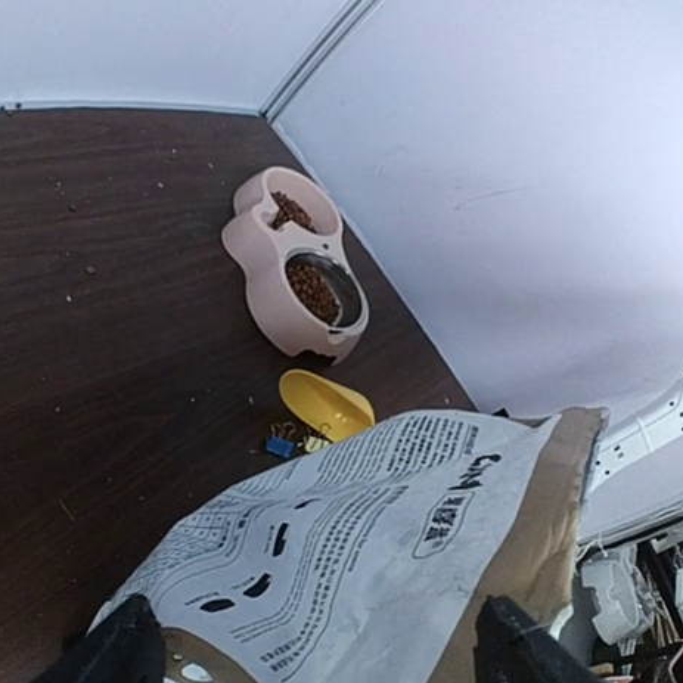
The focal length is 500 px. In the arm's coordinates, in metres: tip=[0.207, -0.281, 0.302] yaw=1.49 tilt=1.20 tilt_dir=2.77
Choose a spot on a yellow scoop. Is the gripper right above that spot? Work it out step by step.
Yellow scoop: at (334, 409)
Spot straight below the gripper: (69, 656)
Offset right in the image ≈ 0.202 m
Offset up in the image ≈ 0.273 m
Image right, in the arm's axes = (cos(yaw), sin(yaw)) = (cos(1.49), sin(1.49)) = (0.081, 0.997)
Image up, in the arm's axes = (-sin(yaw), cos(yaw)) = (-0.997, 0.081)
Move = offset right * image right + offset up * image up = 0.202 * (0.081, 0.997) + 0.273 * (-0.997, 0.081) = (-0.256, 0.224) m
Goal = tip + move = (0.207, -0.281) + (-0.256, 0.224) = (-0.049, -0.057) m
Length of the move = sqrt((-0.256)^2 + 0.224^2) = 0.340 m
Lined up (within 0.02 m)? 0.340 >= 0.02, so no
